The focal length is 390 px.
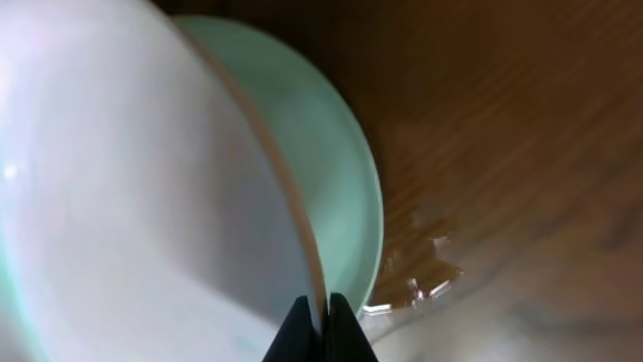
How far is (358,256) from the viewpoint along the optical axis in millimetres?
182

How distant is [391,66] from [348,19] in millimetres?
30

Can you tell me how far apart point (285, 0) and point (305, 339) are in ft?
0.533

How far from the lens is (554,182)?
0.173 metres

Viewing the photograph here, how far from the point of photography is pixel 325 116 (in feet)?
0.588

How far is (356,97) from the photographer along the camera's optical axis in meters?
0.184

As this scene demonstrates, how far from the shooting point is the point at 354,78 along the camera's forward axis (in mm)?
183

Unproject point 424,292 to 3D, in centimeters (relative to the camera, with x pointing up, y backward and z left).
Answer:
(-5.4, -18.8, -5.0)

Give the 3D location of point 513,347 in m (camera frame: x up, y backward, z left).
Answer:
(-0.079, -0.184, -0.092)

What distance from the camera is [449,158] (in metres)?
0.180

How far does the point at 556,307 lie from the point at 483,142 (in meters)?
0.084

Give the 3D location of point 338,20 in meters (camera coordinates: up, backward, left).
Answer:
(0.075, -0.182, -0.008)

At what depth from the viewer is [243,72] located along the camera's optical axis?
0.579 feet

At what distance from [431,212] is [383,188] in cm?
2.5

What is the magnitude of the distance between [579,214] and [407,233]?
0.075 m

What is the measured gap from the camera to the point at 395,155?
184 mm

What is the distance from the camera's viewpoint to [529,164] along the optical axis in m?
0.174

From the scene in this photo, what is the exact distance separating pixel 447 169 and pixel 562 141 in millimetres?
50
